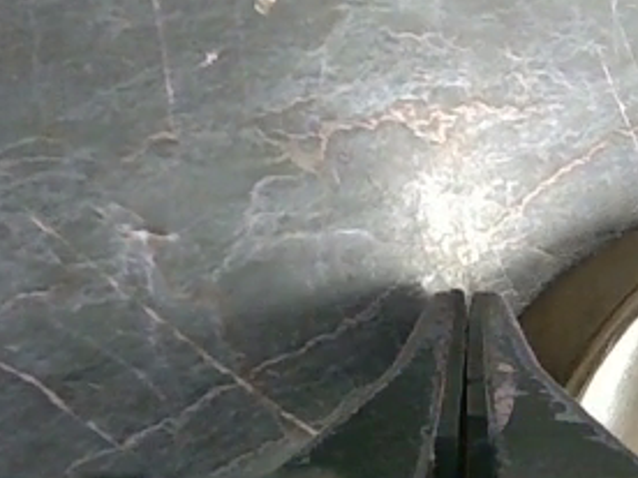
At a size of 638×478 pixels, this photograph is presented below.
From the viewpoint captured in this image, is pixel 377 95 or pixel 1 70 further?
pixel 377 95

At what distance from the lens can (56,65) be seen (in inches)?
4.81

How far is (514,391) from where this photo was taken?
3.89 inches

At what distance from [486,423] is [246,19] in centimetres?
7.1

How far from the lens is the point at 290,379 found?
14.0cm

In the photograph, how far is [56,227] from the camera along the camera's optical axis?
0.405 feet

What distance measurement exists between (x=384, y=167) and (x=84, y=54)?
0.048m

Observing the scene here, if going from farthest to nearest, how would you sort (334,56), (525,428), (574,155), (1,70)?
(574,155) > (334,56) > (1,70) > (525,428)

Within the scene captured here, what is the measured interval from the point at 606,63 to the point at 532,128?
2.3cm

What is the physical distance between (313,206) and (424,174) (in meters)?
0.021

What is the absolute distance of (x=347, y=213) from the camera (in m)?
0.143

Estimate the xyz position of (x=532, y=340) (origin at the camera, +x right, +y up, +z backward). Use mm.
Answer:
(37, -18, -155)

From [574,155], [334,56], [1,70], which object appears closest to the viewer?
[1,70]

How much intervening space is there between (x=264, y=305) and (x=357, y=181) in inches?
0.95

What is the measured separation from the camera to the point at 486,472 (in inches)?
3.17

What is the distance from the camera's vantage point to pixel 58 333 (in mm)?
124

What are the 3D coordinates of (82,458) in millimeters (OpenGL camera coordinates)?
(-30, -29, -127)

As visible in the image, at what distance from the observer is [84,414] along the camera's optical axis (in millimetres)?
127

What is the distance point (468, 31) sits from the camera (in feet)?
0.496

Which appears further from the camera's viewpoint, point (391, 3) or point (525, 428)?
point (391, 3)

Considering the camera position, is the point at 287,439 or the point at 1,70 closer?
the point at 1,70

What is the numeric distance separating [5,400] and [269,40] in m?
0.060

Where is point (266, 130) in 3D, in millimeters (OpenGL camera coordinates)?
(-7, 16, -136)
